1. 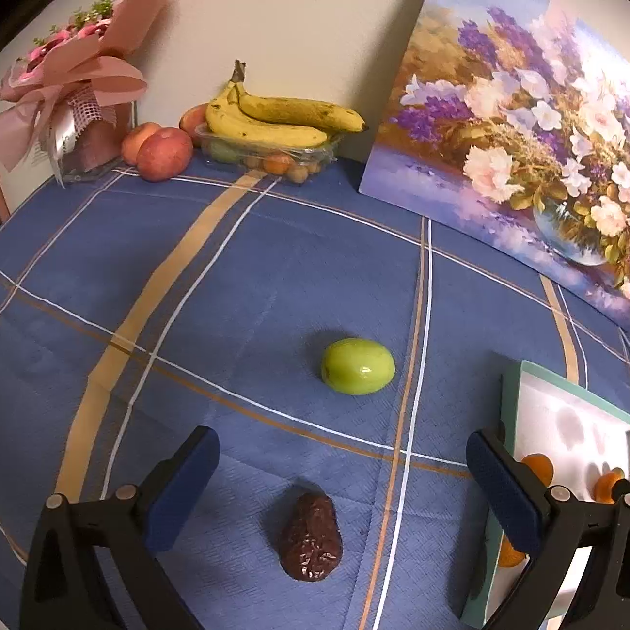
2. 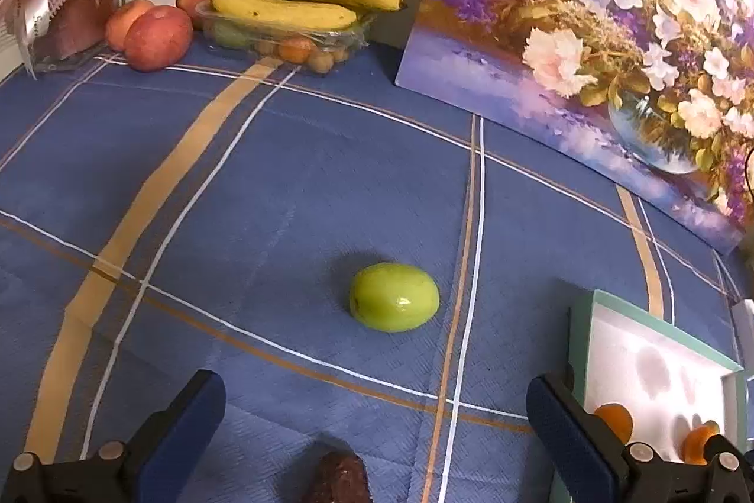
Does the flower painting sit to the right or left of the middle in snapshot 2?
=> right
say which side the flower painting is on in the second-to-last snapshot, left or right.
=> right
